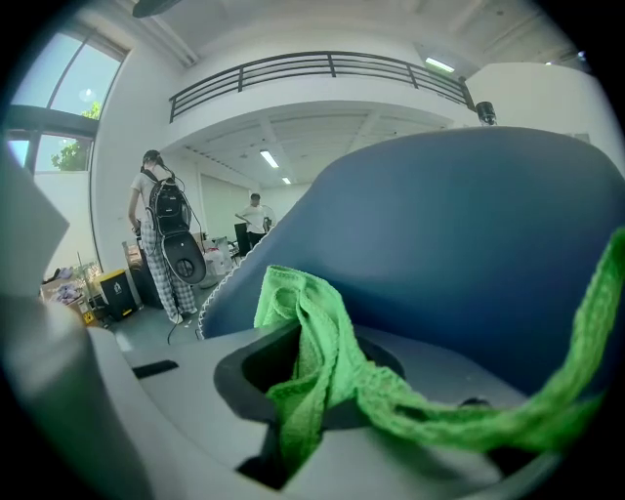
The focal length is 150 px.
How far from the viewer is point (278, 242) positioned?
5.17 inches

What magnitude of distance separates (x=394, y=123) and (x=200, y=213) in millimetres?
4719

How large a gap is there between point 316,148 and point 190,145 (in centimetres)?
302.1

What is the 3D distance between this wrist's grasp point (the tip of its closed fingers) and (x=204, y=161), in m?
4.393

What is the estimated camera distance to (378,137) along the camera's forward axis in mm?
2958

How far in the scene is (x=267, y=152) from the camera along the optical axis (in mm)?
2796

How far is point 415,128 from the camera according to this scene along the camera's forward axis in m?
2.325

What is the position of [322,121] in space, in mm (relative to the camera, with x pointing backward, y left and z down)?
(-2298, -198, -2393)

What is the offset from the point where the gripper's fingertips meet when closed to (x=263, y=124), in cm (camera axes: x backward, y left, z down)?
(-193.5, 84.3, -217.8)

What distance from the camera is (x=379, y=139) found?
3.042 meters

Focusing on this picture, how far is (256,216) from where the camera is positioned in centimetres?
289.0

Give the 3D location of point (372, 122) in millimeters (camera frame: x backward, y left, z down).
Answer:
(-2131, -1116, -2312)

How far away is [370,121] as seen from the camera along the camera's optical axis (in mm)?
2102

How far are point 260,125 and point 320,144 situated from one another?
164.3 centimetres

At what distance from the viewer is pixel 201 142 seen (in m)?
2.146

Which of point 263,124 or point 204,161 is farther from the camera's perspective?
point 204,161

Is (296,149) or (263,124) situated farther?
(296,149)

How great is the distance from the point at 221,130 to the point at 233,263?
3.016 metres

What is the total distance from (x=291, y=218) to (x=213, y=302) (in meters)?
0.122

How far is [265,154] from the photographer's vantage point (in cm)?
288.6

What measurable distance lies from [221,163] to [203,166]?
625 millimetres

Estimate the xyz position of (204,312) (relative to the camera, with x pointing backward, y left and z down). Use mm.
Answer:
(-135, 121, 73)
